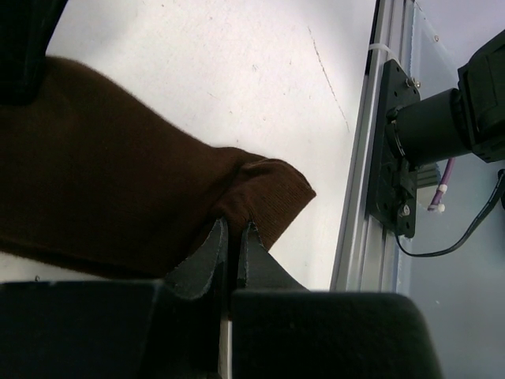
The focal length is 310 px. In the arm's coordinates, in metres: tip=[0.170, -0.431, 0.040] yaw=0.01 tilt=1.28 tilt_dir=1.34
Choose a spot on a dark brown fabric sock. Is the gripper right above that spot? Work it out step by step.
Dark brown fabric sock: pixel (111, 193)
Going straight down, the gripper lands at: (208, 236)
Error right in the picture ≈ -0.056 m
Error up in the picture ≈ 0.012 m
Picture right, in the arm's axes = (cos(yaw), sin(yaw)) = (cos(0.01), sin(0.01)) = (1.000, 0.010)
Picture up, in the arm's axes = (-sin(yaw), cos(yaw)) = (-0.010, 1.000)
Move = error right * picture right + error up * picture up = -0.056 * (1.000, 0.010) + 0.012 * (-0.010, 1.000) = (-0.056, 0.011) m
New position = tip + move = (0.170, -0.431) + (-0.056, 0.011) = (0.114, -0.420) m
Length of the move = sqrt((-0.056)^2 + 0.011^2) = 0.057 m
Lined up (within 0.02 m)? 0.057 >= 0.02, so no
